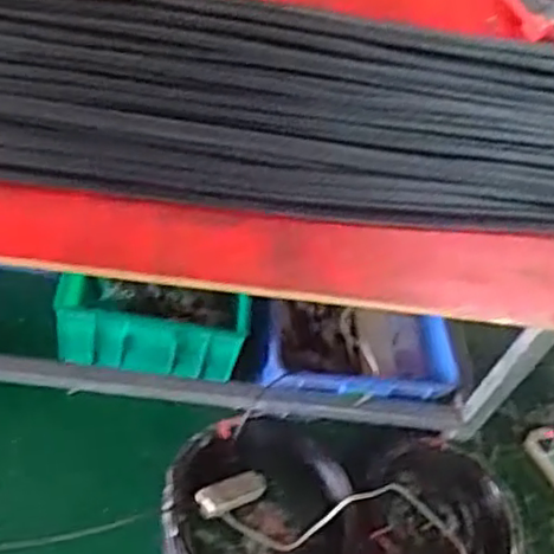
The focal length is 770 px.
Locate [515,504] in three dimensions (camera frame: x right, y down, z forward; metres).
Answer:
(0.520, 0.501, 1.776)

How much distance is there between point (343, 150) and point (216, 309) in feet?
2.148

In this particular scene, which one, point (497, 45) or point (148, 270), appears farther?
point (497, 45)

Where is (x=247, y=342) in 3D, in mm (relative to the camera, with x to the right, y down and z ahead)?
(-66, 143, 1701)

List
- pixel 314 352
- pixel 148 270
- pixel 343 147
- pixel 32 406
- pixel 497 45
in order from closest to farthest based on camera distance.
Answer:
pixel 148 270 → pixel 343 147 → pixel 497 45 → pixel 32 406 → pixel 314 352

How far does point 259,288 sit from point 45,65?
19.34 inches

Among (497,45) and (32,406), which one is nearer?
(497,45)

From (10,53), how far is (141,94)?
210mm

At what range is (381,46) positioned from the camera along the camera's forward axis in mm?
1352

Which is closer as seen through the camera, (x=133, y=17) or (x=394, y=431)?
(x=133, y=17)

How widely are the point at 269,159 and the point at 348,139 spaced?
0.457 feet

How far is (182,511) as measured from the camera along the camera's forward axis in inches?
60.56

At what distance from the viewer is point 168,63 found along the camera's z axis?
1246 mm

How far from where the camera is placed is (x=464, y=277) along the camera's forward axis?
3.837 feet

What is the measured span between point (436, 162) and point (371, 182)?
11.6 centimetres

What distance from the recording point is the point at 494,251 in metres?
1.200

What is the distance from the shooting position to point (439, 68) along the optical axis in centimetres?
133.3

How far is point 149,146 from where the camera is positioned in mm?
1142

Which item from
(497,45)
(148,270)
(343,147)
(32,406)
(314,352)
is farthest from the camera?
(314,352)

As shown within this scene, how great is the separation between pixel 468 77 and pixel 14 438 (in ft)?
3.713

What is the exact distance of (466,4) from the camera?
164.5 cm

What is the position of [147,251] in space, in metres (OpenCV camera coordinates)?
(-0.178, -0.035, 1.047)

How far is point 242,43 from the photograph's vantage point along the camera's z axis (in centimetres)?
129.3
